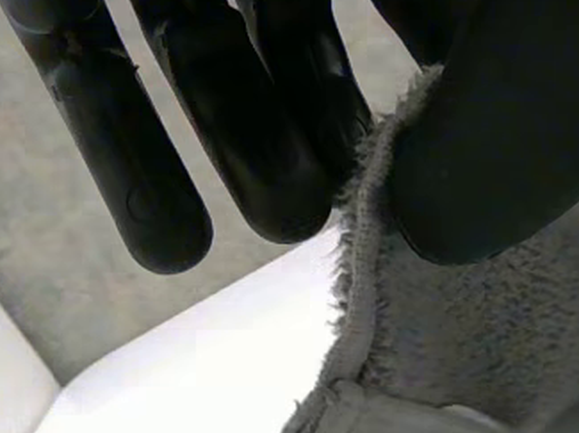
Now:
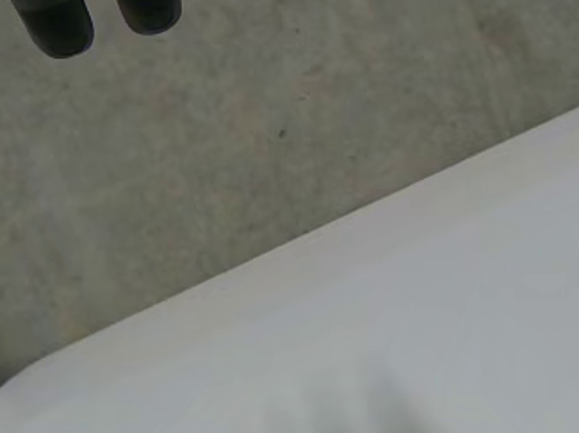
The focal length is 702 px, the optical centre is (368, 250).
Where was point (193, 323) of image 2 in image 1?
[247, 308]
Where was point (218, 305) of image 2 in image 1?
[271, 289]
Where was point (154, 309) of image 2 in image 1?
[208, 300]
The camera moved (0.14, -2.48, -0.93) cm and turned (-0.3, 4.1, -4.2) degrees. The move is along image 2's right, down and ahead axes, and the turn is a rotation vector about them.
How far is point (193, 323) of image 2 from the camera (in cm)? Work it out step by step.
Same point in image 1: (247, 308)
Lens distortion: small
Corrected for the turn = (247, 308) rotated by (0.3, -4.1, 4.2) degrees = (191, 294)
Shift in y = 294 − 323 = -29 px
Pixels from centre = 294 − 250 = 44 px
Depth = (focal length × move down − pixels from centre × move ahead) ÷ shift = (702 × (-2.48) − 44 × (-0.93)) ÷ (-29) = (-1740.96 − (-40.92)) ÷ (-29) = -1700.04 ÷ (-29) = 58.6 cm
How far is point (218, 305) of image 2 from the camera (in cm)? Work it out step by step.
Same point in image 1: (271, 289)
Lens distortion: small
Corrected for the turn = (271, 289) rotated by (0.3, -4.1, 4.2) degrees = (217, 277)
Shift in y = 277 − 305 = -28 px
Pixels from centre = 277 − 250 = 27 px
Depth = (focal length × move down − pixels from centre × move ahead) ÷ shift = (702 × (-2.48) − 27 × (-0.93)) ÷ (-28) = (-1740.96 − (-25.11)) ÷ (-28) = -1715.85 ÷ (-28) = 61.3 cm
